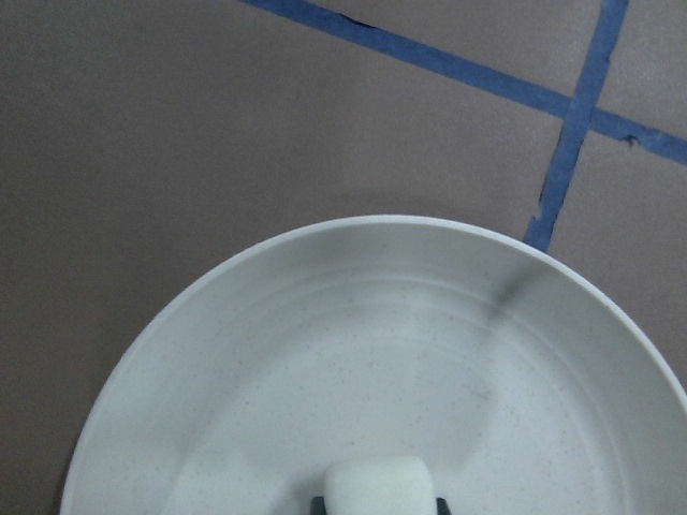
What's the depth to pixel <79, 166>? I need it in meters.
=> 0.193m.
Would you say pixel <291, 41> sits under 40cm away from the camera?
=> Yes.
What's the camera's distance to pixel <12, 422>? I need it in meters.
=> 0.181m.
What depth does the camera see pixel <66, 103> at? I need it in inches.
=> 7.7in.
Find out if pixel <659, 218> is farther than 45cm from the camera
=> No.
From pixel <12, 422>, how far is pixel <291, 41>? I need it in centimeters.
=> 18.0cm.
